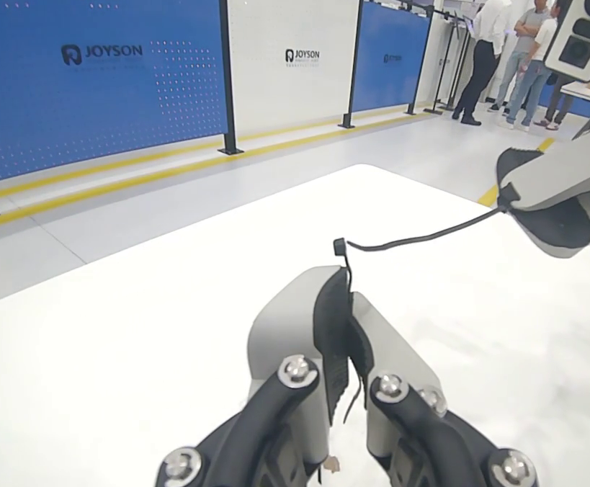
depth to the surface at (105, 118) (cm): 195.8
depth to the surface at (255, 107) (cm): 272.2
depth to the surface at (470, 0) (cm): 467.8
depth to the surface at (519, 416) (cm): 25.7
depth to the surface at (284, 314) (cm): 10.6
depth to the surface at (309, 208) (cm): 58.0
